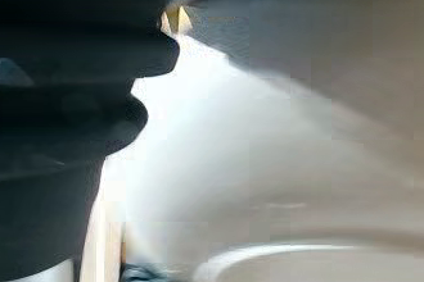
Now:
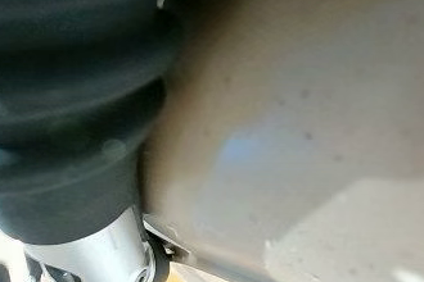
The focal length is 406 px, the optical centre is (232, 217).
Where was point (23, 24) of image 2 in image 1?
on the gripper
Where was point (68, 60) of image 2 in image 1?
on the gripper
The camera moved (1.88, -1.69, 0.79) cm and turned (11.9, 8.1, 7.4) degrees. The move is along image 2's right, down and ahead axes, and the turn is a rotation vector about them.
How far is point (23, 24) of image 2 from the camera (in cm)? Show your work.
Same point in image 1: it moves with the camera, so can't triangulate
Depth ≈ 4.4 cm
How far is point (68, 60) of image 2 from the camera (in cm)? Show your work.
Same point in image 1: it moves with the camera, so can't triangulate
Depth ≈ 5.1 cm
